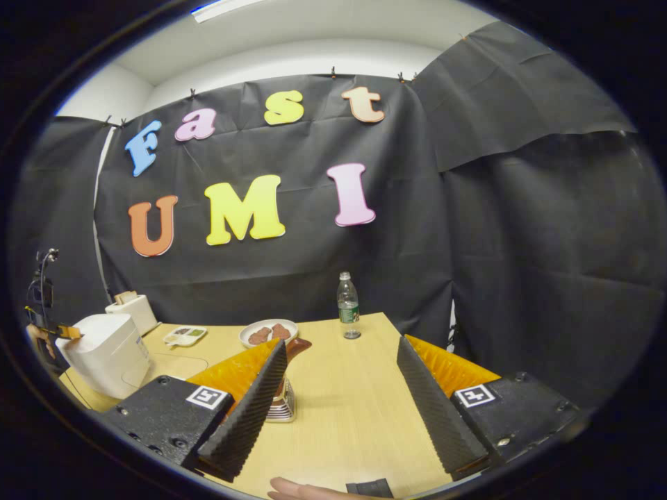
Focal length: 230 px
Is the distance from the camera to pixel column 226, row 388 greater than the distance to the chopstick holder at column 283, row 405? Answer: no
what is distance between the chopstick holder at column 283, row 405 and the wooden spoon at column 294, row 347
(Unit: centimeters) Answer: 14.0 cm
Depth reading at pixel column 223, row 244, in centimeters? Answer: 85.2 cm
